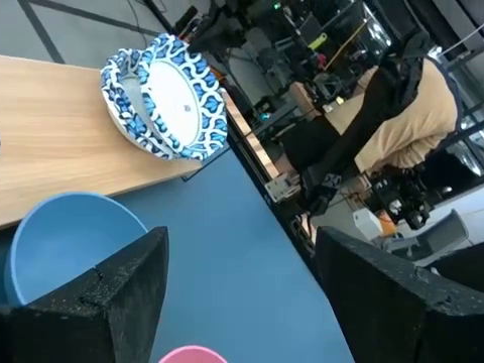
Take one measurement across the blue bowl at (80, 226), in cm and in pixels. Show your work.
Actual size ≈ 12.3 cm
Edge pixels: (5, 272), (117, 203)
Size in the image = √((117 − 5)² + (272 − 203)²) = 132 px
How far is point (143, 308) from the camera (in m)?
0.08
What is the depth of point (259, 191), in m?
0.80
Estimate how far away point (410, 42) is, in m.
0.50
